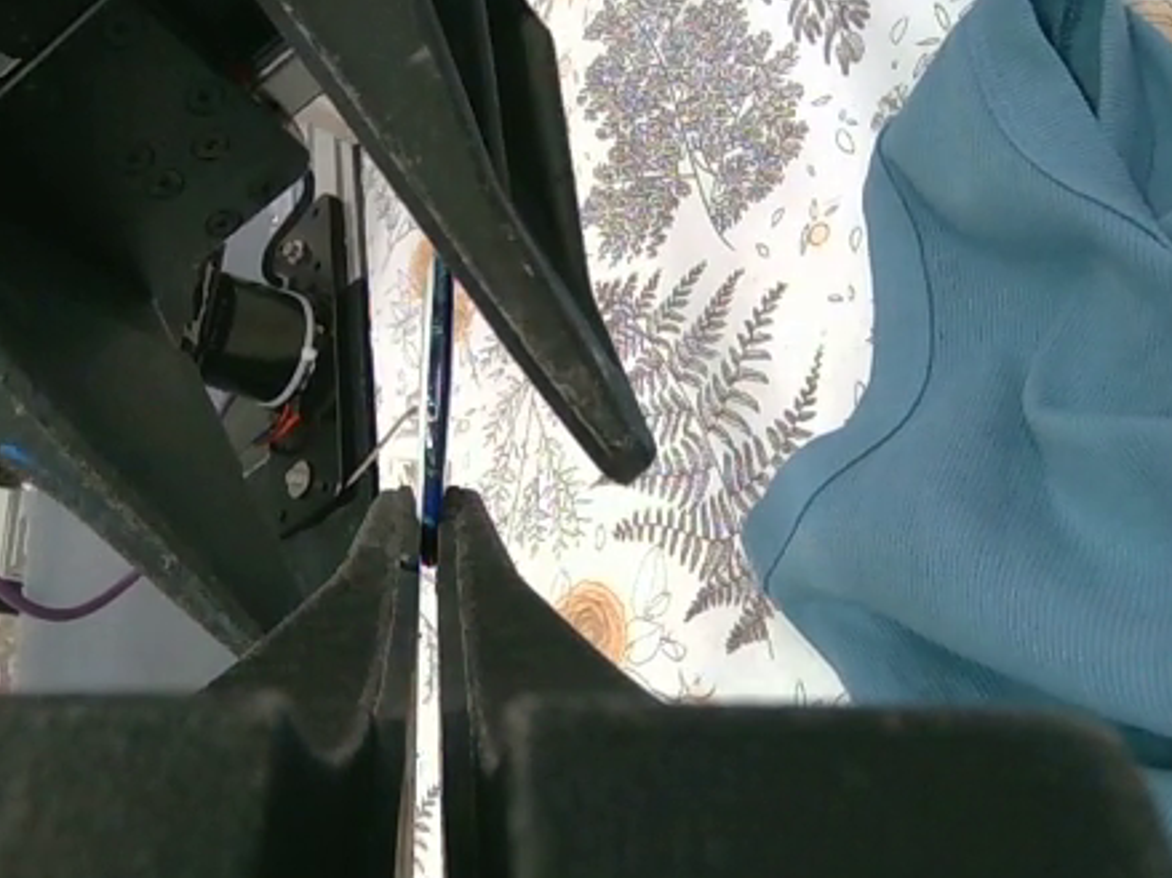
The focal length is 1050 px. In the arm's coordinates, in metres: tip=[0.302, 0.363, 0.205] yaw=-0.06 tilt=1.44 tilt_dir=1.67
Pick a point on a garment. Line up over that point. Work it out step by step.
Garment: pixel (1045, 516)
Spot straight below the gripper: (950, 664)
Error right in the image ≈ 0.025 m
Error up in the image ≈ 0.031 m
Image right, in the arm's axes = (cos(yaw), sin(yaw)) = (cos(-0.06), sin(-0.06)) = (0.998, -0.060)
Image up, in the arm's axes = (-sin(yaw), cos(yaw)) = (0.060, 0.998)
Move = error right · image right + error up · image up = 0.025 · (0.998, -0.060) + 0.031 · (0.060, 0.998) = (0.027, 0.029) m
New position = tip + move = (0.302, 0.363) + (0.027, 0.029) = (0.329, 0.392) m
Distance to move = √(0.027² + 0.029²) = 0.040 m
Lined up to begin with (within 0.02 m)? 0.040 ≥ 0.02, so no
